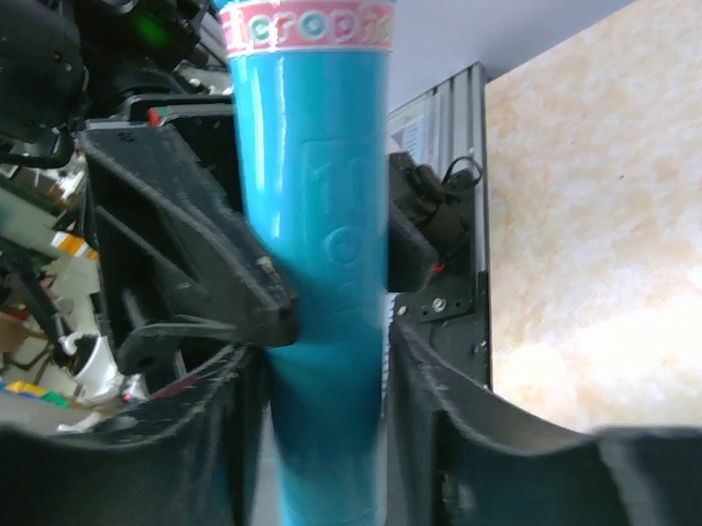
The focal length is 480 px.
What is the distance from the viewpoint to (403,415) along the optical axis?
0.112 metres

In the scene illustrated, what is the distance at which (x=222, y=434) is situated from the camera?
0.079 m

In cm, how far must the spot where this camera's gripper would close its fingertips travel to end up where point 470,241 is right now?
39.8

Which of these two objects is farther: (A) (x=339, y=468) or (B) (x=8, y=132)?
(B) (x=8, y=132)

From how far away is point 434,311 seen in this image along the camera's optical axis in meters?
0.504

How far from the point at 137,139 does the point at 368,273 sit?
72 mm

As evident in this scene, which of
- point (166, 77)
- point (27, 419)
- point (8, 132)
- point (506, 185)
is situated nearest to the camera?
point (8, 132)

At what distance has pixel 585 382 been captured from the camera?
0.376 metres

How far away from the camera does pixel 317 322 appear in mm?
106

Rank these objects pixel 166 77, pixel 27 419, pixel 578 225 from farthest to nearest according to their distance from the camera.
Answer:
pixel 27 419 → pixel 578 225 → pixel 166 77

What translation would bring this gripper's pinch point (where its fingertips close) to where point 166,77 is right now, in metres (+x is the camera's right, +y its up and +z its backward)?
(-0.075, 0.103, -0.057)

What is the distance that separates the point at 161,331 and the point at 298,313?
6.0 centimetres

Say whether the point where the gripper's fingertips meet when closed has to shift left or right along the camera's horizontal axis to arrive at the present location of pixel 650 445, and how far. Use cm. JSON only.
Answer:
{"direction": "right", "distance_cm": 2.7}

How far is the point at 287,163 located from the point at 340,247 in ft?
0.067

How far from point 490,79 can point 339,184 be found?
701 millimetres

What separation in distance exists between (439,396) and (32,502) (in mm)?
66

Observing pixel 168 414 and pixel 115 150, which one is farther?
pixel 115 150

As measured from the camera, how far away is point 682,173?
1.331ft

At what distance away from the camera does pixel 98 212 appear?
133 millimetres

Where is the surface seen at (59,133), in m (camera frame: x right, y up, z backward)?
(-0.122, 0.054, -0.195)

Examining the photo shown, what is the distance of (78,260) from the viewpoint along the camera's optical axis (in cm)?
369.5

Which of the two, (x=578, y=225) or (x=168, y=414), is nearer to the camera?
(x=168, y=414)

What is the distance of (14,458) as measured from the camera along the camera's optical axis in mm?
34

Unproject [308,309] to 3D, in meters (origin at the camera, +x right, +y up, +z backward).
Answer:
(-0.009, -0.010, -0.105)

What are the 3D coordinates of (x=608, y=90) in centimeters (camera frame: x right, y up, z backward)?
(27.4, 18.4, -50.7)

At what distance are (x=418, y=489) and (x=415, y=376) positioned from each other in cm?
2.2

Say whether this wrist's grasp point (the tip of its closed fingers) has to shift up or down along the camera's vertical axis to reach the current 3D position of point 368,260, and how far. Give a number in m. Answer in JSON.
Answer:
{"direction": "up", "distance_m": 0.022}
